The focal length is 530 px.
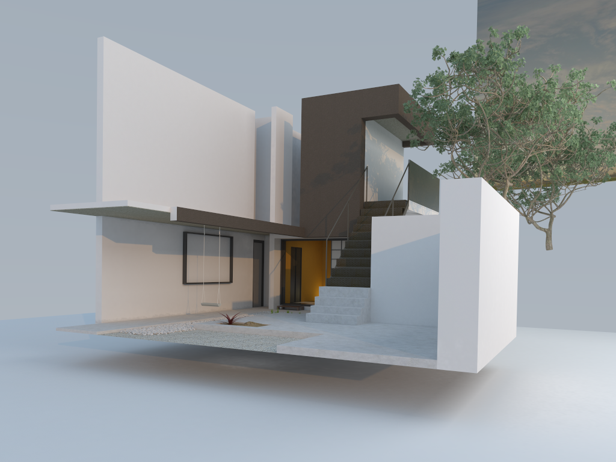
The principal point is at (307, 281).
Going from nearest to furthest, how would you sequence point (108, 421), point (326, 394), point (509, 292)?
1. point (108, 421)
2. point (326, 394)
3. point (509, 292)

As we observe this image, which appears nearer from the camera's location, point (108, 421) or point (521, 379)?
point (108, 421)

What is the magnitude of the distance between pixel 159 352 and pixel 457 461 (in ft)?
26.0

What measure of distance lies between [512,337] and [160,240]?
785cm

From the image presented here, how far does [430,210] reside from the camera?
15.5 m

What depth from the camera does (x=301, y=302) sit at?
1630 centimetres

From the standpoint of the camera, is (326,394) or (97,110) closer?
(326,394)

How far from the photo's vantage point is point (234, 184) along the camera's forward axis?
14.8 meters

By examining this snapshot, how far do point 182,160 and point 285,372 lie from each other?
246 inches

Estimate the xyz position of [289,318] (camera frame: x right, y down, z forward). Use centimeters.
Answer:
(-42, 83, 1188)

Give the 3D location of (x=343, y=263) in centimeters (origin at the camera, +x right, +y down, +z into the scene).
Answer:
(83, -40, 1233)

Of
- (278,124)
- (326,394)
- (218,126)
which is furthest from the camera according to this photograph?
(278,124)

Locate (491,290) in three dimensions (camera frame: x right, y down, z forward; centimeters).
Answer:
(252, 12, 728)

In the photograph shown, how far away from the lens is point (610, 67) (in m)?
20.8

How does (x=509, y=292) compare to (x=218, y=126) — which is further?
(x=218, y=126)

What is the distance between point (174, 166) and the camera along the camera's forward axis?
1266cm

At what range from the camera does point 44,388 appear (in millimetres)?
8026

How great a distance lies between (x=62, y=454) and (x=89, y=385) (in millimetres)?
3200

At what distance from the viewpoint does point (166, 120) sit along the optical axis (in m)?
12.4

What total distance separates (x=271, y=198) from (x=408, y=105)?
15.7ft

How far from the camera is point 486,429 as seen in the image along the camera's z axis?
20.7ft

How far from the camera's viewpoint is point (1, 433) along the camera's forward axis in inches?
231

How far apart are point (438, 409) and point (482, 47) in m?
7.26
